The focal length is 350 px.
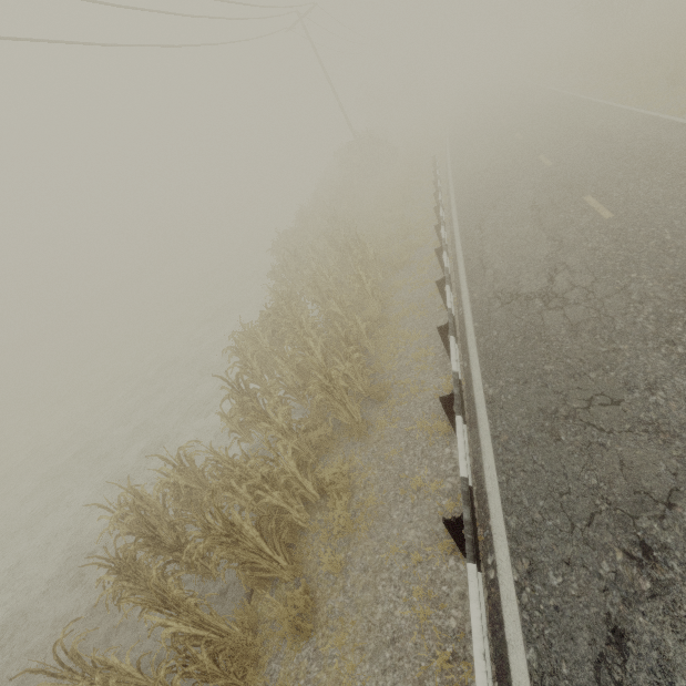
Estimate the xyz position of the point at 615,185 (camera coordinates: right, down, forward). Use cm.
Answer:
(754, -435, 980)

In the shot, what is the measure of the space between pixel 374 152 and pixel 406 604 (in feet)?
105

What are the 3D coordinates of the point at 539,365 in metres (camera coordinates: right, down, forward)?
(3.47, 0.39, 6.27)

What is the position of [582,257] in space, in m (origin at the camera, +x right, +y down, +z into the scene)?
(5.40, -1.93, 7.99)

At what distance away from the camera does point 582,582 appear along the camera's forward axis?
12.3ft

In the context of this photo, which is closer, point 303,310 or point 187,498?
point 187,498

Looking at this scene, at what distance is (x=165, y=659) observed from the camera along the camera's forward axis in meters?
5.32

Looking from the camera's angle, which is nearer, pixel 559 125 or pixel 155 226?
pixel 559 125

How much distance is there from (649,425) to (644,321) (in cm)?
215

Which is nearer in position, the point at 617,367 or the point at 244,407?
the point at 617,367

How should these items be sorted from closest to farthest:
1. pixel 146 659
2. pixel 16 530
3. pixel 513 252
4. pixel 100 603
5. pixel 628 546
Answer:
1. pixel 628 546
2. pixel 146 659
3. pixel 100 603
4. pixel 513 252
5. pixel 16 530

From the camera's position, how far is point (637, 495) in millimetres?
4093

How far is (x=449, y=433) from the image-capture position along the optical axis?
247 inches

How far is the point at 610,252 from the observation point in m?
7.68

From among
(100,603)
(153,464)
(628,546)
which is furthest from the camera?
(153,464)

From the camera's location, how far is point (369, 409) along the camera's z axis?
7.79 m

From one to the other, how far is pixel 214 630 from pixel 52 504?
10874 mm

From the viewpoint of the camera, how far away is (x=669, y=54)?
1750 centimetres

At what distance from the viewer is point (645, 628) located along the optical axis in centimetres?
329

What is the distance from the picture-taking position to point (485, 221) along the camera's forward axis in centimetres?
1216
